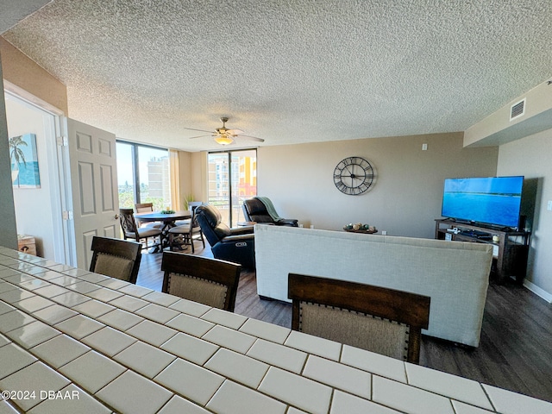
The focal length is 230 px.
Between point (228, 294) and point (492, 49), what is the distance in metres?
2.63

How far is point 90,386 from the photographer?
454 mm

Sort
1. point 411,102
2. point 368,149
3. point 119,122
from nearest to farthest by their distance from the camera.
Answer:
point 411,102 < point 119,122 < point 368,149

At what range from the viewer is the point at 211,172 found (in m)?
6.67

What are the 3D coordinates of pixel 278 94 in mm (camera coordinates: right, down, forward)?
(26, -1345, 2703)

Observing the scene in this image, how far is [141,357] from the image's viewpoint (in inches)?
21.2

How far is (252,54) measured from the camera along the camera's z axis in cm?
191

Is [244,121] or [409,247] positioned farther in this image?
[244,121]

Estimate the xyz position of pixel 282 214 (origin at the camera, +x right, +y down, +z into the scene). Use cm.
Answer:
(17, 19, 590)

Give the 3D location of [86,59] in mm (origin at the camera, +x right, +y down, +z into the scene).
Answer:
(-1631, -1274, 1948)

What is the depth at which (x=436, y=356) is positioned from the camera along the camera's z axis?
5.63 feet

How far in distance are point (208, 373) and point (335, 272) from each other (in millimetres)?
1745

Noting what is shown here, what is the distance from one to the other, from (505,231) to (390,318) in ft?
11.7

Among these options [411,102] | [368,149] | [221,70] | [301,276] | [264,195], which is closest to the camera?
[301,276]

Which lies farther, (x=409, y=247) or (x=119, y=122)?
(x=119, y=122)

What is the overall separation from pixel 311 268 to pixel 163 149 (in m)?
5.56

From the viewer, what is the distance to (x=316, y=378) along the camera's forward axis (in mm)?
493

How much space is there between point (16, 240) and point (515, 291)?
5.01m

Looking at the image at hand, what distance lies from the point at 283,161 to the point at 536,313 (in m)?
4.82

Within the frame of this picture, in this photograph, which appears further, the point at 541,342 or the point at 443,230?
the point at 443,230

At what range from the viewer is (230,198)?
652cm

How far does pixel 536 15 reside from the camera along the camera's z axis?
4.68 ft

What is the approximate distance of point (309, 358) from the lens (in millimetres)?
555
